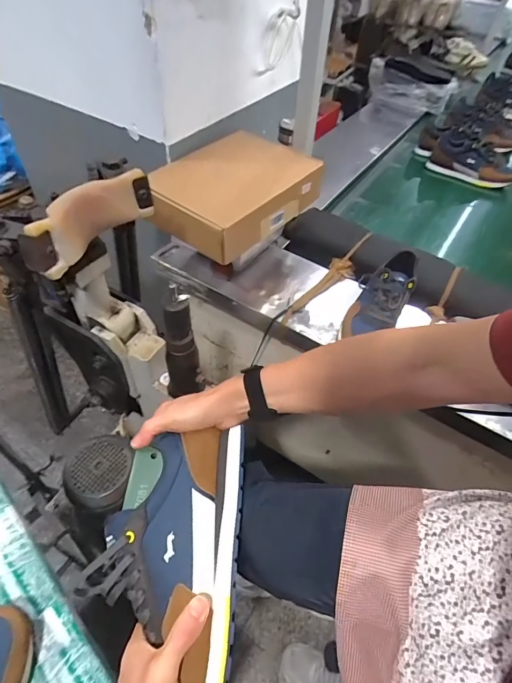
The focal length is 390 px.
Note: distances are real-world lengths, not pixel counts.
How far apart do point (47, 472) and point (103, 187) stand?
3.832 feet

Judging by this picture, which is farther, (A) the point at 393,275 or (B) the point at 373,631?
(A) the point at 393,275

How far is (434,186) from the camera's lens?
1.328 m

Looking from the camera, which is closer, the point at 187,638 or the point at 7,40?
the point at 187,638

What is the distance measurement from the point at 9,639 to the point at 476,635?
19.58 inches

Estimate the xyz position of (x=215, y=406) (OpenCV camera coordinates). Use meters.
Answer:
(-0.048, 0.077, 0.459)

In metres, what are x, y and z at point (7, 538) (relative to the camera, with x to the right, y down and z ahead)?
(-0.355, 0.282, 0.552)

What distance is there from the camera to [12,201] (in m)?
1.236

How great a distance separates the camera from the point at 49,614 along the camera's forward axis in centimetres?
49.6

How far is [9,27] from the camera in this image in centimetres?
83.8

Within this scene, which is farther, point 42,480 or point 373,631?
point 42,480

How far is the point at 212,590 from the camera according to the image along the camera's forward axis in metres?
0.359

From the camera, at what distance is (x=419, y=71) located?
1674 millimetres

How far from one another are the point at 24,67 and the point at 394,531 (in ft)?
3.873

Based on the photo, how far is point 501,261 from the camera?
113.5cm

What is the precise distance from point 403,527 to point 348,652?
0.424 ft

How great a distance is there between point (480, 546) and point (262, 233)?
0.678 m

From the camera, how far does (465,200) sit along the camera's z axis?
1338 mm

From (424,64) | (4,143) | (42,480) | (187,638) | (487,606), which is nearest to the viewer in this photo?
(187,638)

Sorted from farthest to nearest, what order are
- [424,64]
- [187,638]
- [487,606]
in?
1. [424,64]
2. [487,606]
3. [187,638]

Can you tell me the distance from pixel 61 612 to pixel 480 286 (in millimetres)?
1190

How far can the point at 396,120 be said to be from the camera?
1754 millimetres

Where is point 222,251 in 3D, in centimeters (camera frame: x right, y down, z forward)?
(-6.7, -18.1, 77.6)
